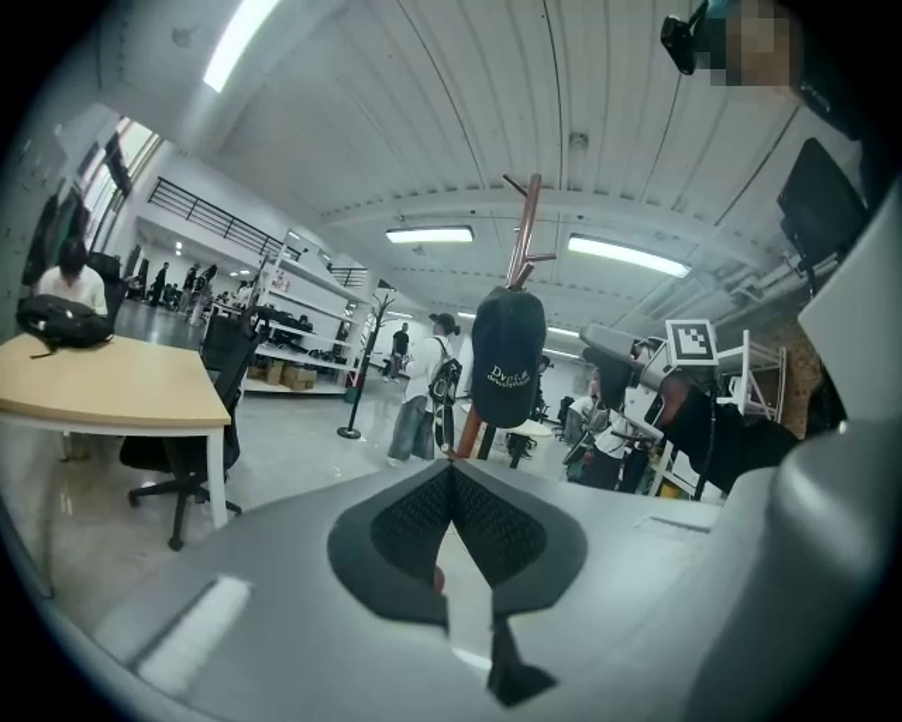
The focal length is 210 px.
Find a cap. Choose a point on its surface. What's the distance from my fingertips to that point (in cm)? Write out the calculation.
Where the fingertips would meet: pixel (465, 456), depth ≈ 11.0 cm
Cap: pixel (509, 327), depth ≈ 34.1 cm
Forward = object depth − fingertip depth = 34.1 − 11.0 = 23.1 cm
Right of the fingertips ≈ 8.9 cm
Down from the fingertips ≈ -10.3 cm
Total distance = √(forward² + right² + down²) = √(23.1² + 8.9² + (-10.3)²) = 26.8 cm
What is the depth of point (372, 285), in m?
4.21
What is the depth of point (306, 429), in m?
2.09
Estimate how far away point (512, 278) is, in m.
0.47
